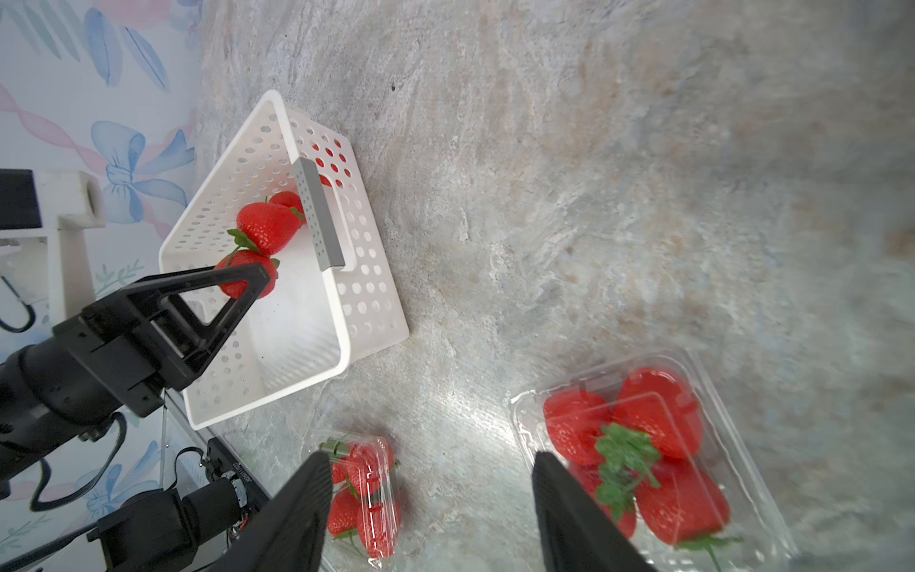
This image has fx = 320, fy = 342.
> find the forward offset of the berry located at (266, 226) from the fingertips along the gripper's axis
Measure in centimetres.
~18 centimetres.
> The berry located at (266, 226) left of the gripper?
Yes.
